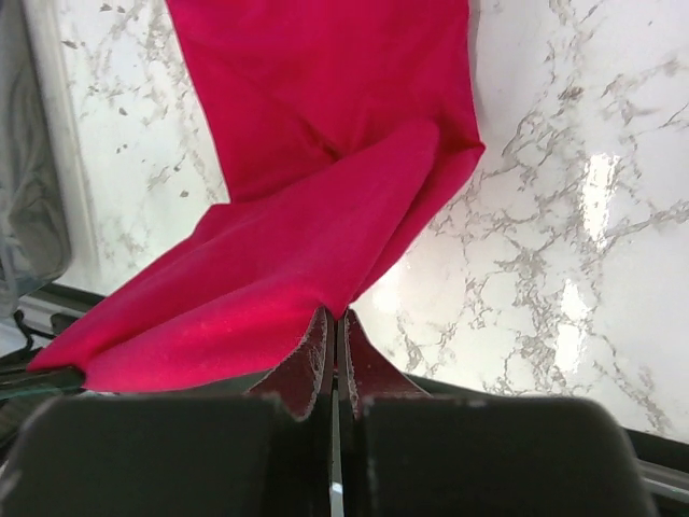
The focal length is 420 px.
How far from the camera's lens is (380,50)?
28.6cm

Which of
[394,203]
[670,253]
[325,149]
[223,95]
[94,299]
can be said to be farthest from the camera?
[94,299]

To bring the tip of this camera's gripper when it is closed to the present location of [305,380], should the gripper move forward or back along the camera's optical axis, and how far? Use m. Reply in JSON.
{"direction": "back", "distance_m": 0.065}

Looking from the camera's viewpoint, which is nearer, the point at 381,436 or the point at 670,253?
the point at 381,436

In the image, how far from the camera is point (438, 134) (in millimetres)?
282

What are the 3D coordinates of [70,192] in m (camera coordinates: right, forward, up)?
(-0.319, 0.489, 0.079)

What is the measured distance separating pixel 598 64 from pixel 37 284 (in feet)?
1.90

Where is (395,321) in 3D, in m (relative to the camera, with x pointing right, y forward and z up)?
(0.045, 0.358, -0.053)

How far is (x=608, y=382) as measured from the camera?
0.30 metres

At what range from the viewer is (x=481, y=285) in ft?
1.04

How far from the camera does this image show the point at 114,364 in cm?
22.1

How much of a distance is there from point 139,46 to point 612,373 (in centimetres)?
47.9

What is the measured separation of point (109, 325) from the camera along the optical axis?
23.0 cm

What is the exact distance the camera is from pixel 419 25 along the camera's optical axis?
10.74 inches

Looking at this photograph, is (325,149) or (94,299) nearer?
(325,149)

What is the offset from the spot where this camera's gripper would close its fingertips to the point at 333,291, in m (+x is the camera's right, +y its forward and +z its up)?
(-0.001, 0.001, 0.009)

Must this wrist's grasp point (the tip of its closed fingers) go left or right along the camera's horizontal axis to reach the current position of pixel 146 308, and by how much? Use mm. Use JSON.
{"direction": "left", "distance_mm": 104}

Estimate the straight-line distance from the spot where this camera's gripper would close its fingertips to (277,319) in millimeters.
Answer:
32

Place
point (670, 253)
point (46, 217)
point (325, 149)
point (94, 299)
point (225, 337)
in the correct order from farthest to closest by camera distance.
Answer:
point (94, 299) → point (46, 217) → point (325, 149) → point (670, 253) → point (225, 337)

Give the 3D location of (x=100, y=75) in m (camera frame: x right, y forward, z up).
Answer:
(-0.242, 0.416, 0.184)

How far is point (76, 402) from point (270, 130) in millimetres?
329

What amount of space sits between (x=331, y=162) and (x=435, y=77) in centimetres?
9.6

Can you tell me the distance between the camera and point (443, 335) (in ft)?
1.12

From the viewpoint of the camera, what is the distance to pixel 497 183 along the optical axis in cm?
29.1

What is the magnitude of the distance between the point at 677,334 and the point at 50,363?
385 mm

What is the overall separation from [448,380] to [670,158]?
0.724 feet

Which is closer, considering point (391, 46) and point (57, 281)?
point (391, 46)
